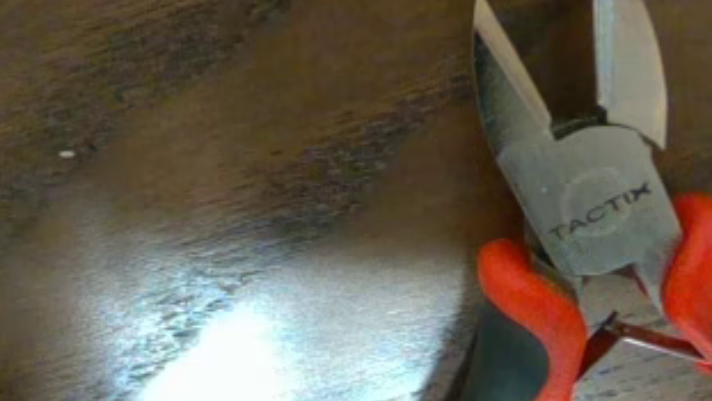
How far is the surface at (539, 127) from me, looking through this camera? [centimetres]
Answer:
6.9
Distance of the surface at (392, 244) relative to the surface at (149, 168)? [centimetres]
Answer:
2.8
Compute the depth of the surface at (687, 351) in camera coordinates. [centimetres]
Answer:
7.8
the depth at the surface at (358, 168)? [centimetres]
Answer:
8.0
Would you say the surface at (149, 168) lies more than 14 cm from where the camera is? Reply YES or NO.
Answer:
NO
